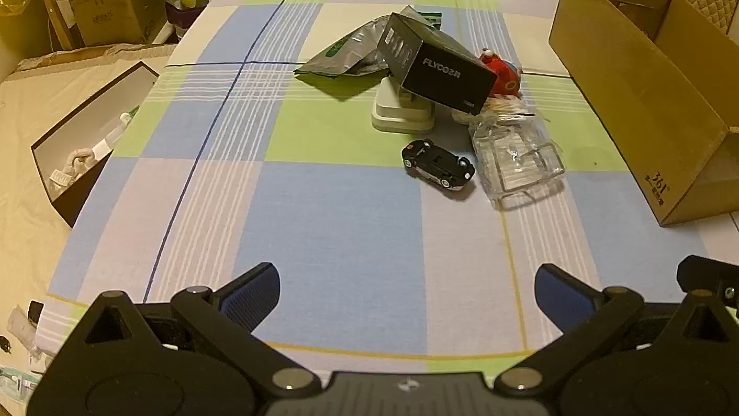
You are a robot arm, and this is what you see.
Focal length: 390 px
<question>how long the toy car at <449, 169> is, in inches?</question>
<answer>about 2.6 inches</answer>
